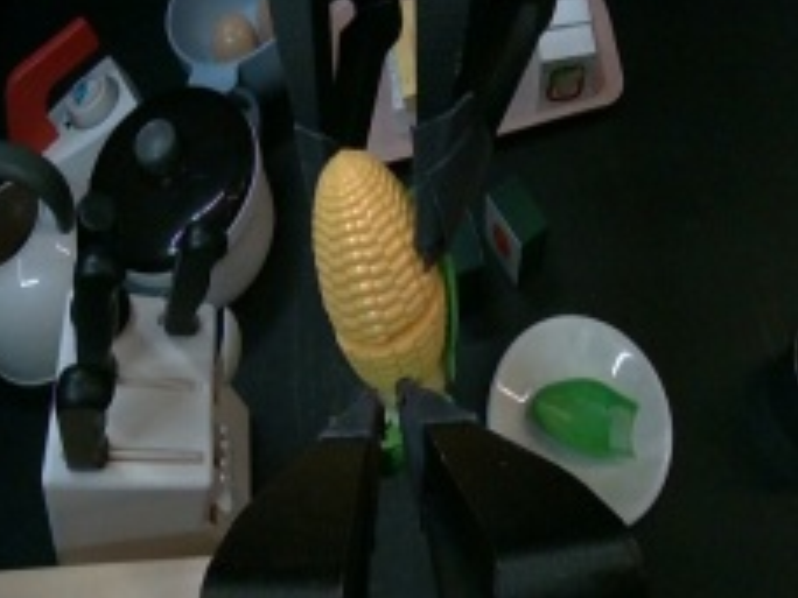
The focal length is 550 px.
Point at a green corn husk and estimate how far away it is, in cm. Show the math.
Position in the image: (589, 417)
Opposite edges: (530, 417), (635, 417)
Apparent size = 635 - 530 = 105 px
Actual size ≈ 5.7 cm
Depth = focal length * actual size / apparent size = 550 * 5.7 / 105 = 29.9 cm
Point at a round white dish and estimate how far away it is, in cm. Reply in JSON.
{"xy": [561, 347], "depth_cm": 32.7}
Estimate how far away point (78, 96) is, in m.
0.439
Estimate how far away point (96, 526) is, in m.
0.237
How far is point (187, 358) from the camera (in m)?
0.245
